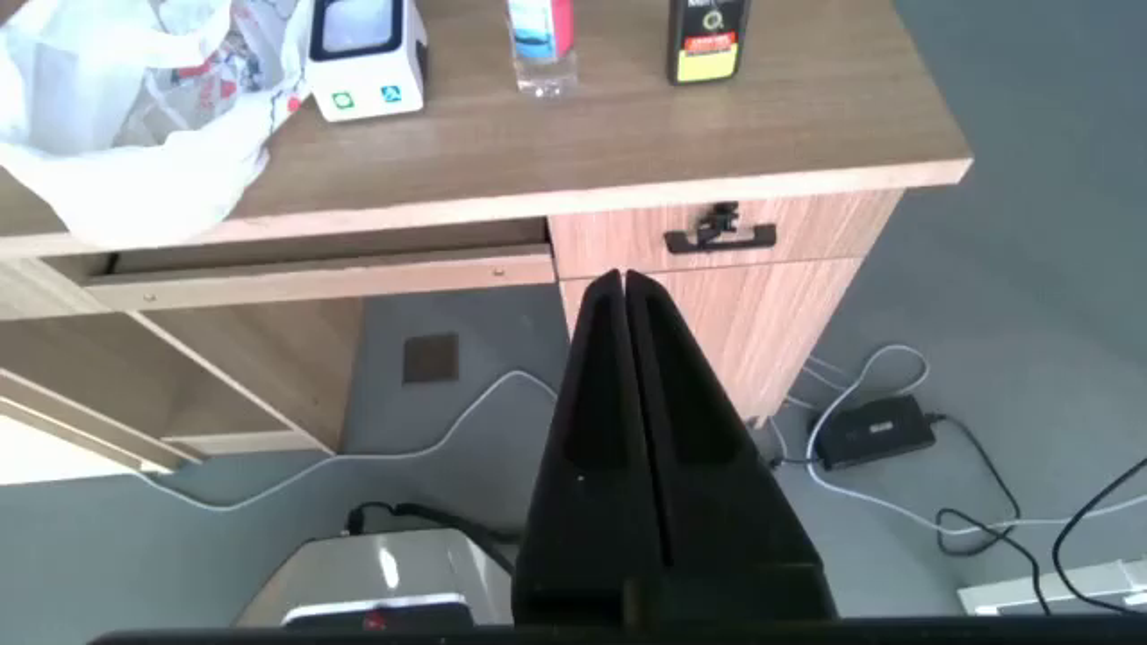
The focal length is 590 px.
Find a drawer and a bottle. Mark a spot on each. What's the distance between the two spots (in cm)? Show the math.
Drawer: pixel (827, 226), depth: about 57.2 cm
Bottle: pixel (547, 36), depth: about 49.5 cm
Difference across the image: about 30.8 cm
Depth difference = 57.2 - 49.5 = 7.7 cm
Distance = sqrt(difference across the image^2 + depth difference^2) = sqrt(30.8^2 + 7.7^2) = 31.7 cm
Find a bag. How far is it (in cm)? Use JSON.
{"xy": [153, 88], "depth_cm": 60.9}
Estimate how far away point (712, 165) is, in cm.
49.8
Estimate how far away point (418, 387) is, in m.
1.211
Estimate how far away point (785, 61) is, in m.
0.559
